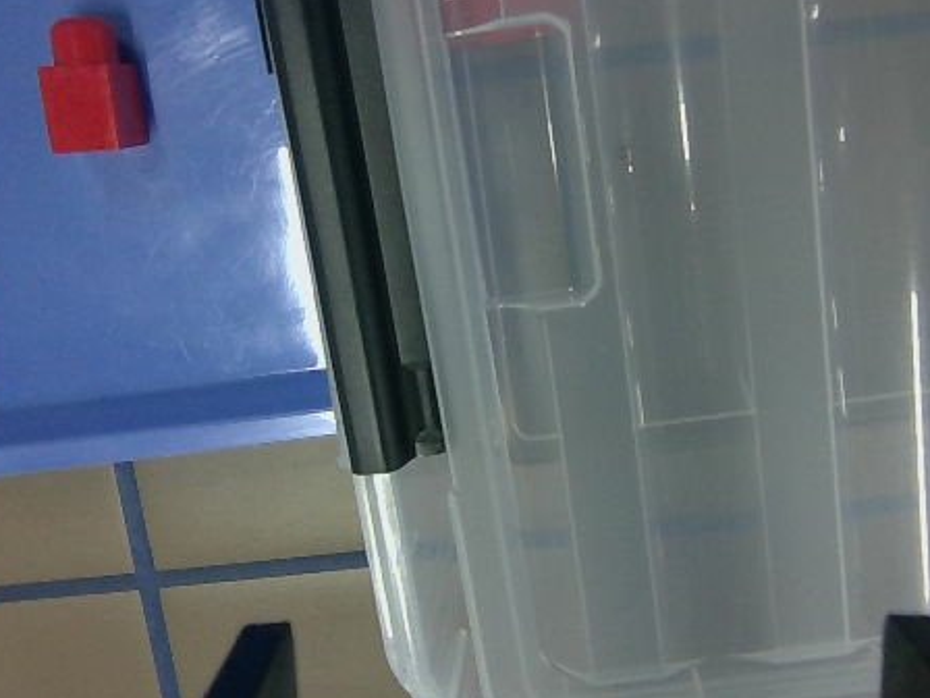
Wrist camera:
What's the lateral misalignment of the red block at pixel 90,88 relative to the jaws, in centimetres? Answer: Approximately 19.2 centimetres left.
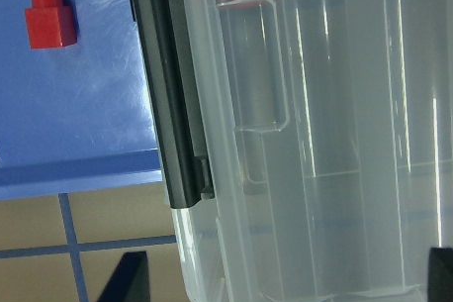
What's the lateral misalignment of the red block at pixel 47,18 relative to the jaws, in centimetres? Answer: Approximately 19.6 centimetres left.
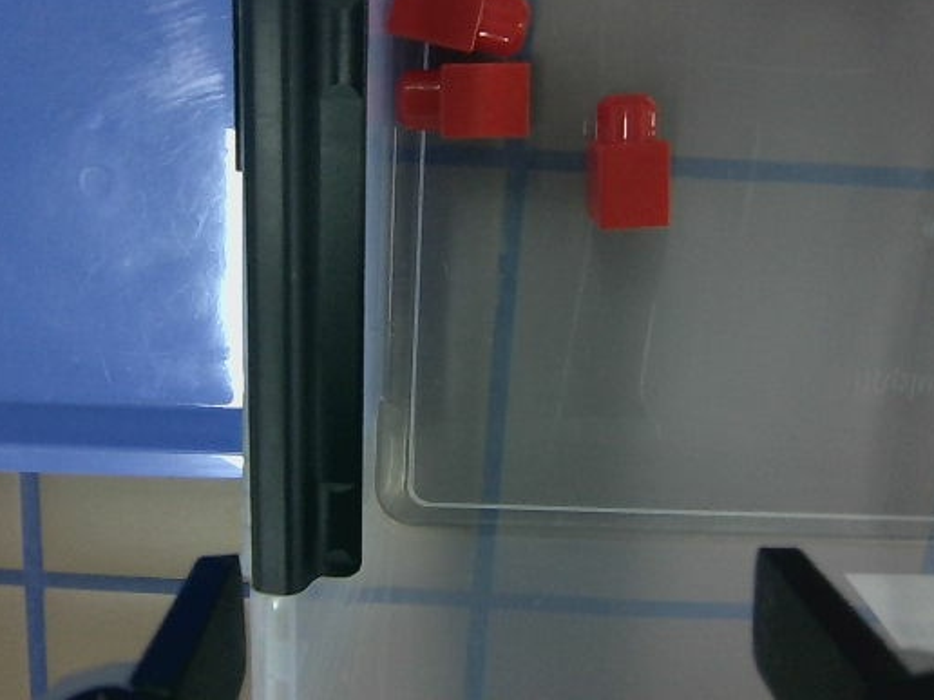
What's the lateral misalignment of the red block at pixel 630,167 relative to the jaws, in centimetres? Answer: Approximately 7.2 centimetres right.
